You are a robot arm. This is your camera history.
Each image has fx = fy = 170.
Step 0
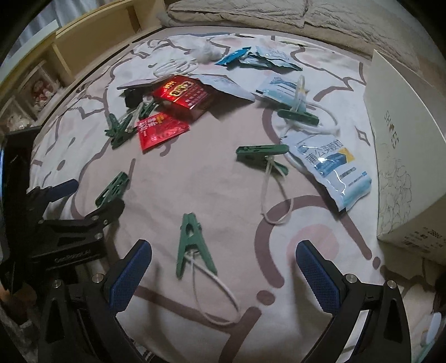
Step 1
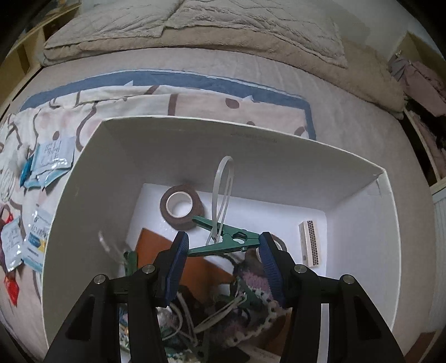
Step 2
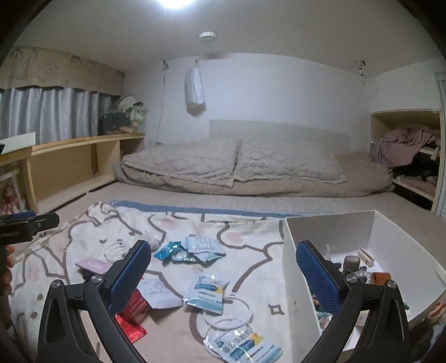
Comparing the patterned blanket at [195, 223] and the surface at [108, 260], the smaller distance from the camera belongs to the surface at [108, 260].
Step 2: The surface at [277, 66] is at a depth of 1002 mm.
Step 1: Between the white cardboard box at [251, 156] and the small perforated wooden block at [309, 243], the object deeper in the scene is the small perforated wooden block.
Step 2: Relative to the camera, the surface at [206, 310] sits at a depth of 241 mm.
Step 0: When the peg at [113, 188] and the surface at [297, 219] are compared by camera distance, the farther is the peg at [113, 188].
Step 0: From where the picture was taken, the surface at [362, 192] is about 130 mm away.
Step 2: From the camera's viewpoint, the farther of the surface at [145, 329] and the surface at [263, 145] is the surface at [263, 145].
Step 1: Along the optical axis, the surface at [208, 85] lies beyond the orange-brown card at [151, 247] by 141 mm.
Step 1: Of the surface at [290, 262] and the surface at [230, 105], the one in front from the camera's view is the surface at [290, 262].
